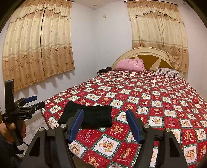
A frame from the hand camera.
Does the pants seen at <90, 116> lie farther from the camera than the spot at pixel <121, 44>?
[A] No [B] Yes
[A] No
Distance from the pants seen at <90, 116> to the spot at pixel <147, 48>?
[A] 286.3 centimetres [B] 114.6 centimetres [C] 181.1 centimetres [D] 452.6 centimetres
[C] 181.1 centimetres
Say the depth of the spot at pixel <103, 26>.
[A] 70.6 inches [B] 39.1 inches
[A] 70.6 inches
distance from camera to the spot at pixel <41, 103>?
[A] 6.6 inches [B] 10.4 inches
[A] 6.6 inches
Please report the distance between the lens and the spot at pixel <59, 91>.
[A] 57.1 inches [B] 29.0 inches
[A] 57.1 inches
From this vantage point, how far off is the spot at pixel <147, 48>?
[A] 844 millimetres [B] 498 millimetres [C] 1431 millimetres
[C] 1431 millimetres
